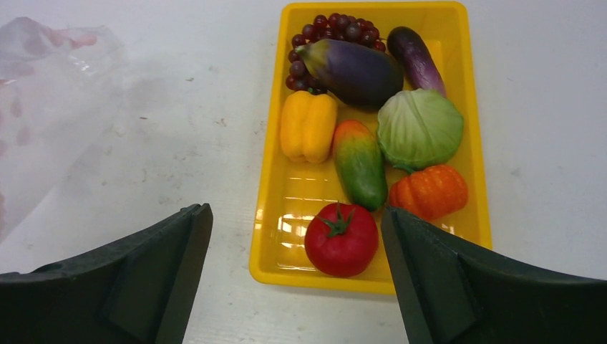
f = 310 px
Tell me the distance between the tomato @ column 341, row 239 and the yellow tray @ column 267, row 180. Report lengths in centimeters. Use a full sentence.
A straight line from the tomato @ column 341, row 239 to the yellow tray @ column 267, row 180 would be 10.5 cm long.
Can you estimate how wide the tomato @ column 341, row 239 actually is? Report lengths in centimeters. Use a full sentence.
The estimated width of the tomato @ column 341, row 239 is 7.7 cm.
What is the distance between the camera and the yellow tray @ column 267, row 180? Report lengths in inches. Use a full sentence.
Along the camera's viewing axis, the yellow tray @ column 267, row 180 is 13.9 in out.
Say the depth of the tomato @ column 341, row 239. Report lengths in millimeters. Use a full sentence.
The z-distance from the camera to the tomato @ column 341, row 239 is 317 mm.
